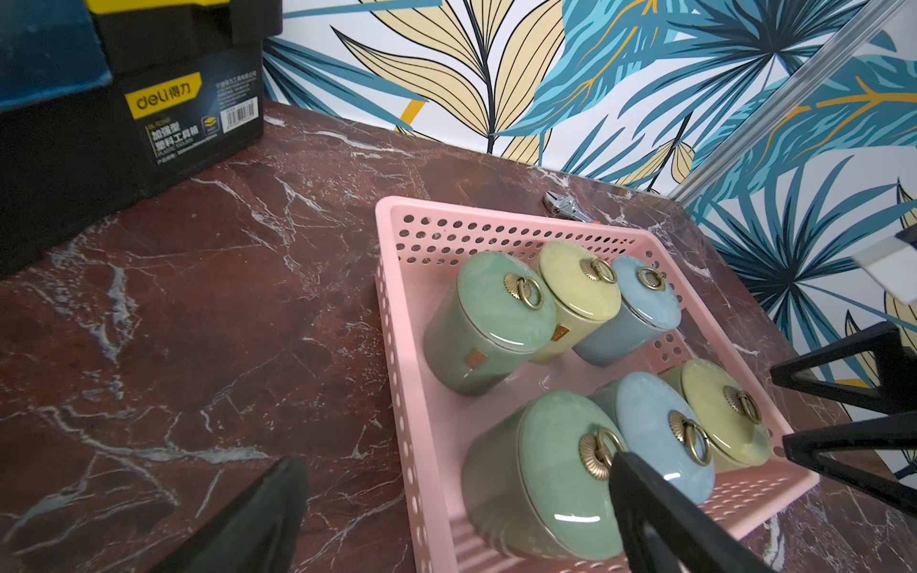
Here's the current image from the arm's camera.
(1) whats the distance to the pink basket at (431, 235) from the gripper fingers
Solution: 0.207 m.
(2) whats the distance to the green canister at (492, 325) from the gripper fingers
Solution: 0.118 m.
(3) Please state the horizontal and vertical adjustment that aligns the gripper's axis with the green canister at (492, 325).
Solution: Right by 0.022 m; down by 0.028 m.
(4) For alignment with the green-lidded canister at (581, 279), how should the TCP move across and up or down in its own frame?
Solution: Right by 0.100 m; down by 0.026 m.
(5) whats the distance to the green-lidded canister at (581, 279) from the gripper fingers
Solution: 0.202 m.
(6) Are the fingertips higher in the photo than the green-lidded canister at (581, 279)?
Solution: No.
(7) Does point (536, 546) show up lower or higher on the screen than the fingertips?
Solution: Lower.
